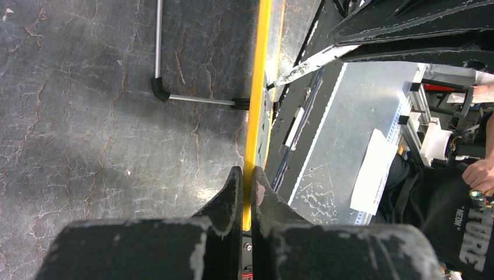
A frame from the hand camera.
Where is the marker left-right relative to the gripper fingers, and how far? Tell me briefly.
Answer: It's 0.059 m right.
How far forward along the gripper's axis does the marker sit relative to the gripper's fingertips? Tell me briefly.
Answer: 0.074 m.
